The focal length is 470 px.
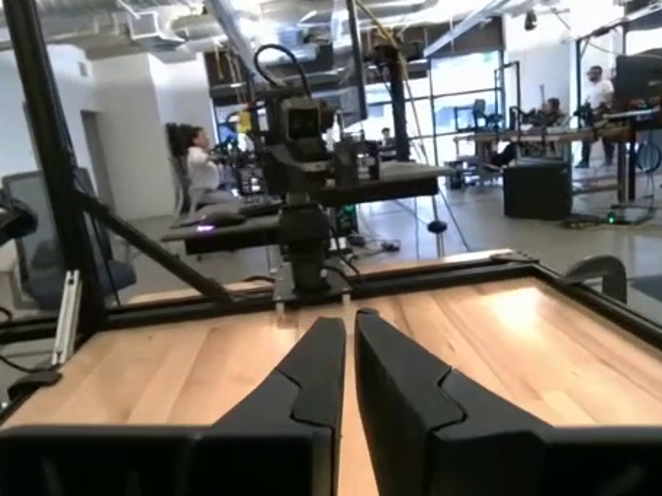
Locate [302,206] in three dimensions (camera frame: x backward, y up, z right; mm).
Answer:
(-725, 64, -45)

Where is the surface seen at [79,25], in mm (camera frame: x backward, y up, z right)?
(-4654, 2286, -2586)

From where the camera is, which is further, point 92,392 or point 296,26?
point 296,26

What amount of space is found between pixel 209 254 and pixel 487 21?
510.8 cm

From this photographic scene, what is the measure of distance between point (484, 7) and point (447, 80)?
80.9 centimetres

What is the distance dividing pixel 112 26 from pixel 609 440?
19.840ft

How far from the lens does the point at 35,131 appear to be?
68.5 centimetres

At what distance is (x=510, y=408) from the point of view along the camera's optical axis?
2.53 inches

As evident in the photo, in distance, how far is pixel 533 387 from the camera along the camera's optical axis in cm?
46.8

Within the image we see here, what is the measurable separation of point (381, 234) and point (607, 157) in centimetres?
250.2

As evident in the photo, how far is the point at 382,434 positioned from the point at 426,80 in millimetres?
5678

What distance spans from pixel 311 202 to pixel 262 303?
184mm

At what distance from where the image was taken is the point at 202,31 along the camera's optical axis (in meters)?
5.033

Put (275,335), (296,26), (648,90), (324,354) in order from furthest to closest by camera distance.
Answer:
1. (296,26)
2. (648,90)
3. (275,335)
4. (324,354)

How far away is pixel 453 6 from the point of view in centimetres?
509.9

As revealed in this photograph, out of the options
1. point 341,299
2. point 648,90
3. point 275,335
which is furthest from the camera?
point 648,90

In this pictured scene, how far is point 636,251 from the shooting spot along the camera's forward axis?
11.378ft

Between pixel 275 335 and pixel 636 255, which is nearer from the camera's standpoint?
pixel 275 335

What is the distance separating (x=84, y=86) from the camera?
16.970ft

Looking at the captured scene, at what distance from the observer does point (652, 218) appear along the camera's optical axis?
4.214 metres

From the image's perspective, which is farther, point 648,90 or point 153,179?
point 153,179

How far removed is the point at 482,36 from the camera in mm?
5254

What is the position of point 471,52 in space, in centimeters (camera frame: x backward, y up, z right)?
(-528.5, 217.8, 155.5)
